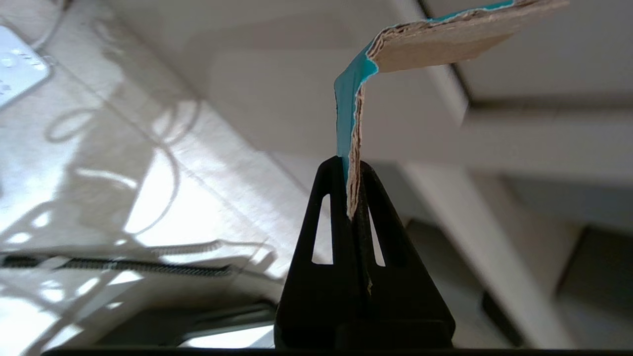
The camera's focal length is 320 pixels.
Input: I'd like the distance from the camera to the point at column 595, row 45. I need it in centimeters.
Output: 14.5
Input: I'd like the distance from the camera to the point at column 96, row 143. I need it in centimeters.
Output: 56.8
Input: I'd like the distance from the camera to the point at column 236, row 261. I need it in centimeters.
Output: 69.9
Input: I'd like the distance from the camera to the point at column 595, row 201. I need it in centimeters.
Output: 36.2
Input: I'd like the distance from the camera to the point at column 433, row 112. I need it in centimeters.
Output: 24.0
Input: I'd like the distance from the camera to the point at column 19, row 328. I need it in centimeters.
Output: 55.7
